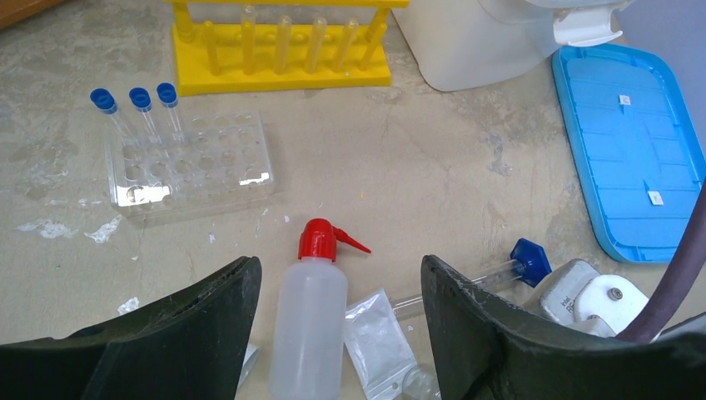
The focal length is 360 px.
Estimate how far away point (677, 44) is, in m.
0.580
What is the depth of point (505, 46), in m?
0.387
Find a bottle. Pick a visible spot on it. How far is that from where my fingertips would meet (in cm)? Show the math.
Where the fingertips would meet: pixel (340, 262), depth ≈ 14.8 cm
Bottle: pixel (307, 352), depth ≈ 27.9 cm
Ahead = object depth - fingertip depth = 27.9 - 14.8 = 13.1 cm
Right of the fingertips ≈ -3.2 cm
Down from the fingertips ≈ 9.2 cm
Total distance = √(ahead² + right² + down²) = √(13.1² + (-3.2)² + 9.2²) = 16.3 cm
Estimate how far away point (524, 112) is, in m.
0.487
